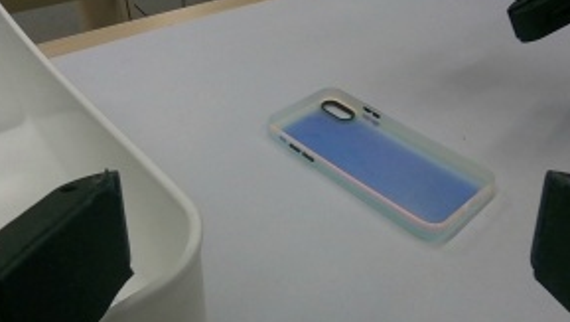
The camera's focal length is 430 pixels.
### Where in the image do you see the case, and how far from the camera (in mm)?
<383, 161>, 296 millimetres

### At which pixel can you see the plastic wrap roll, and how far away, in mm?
No plastic wrap roll in view

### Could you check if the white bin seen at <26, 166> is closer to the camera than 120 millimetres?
No

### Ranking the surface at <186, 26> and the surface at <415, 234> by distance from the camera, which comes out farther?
surface at <186, 26>

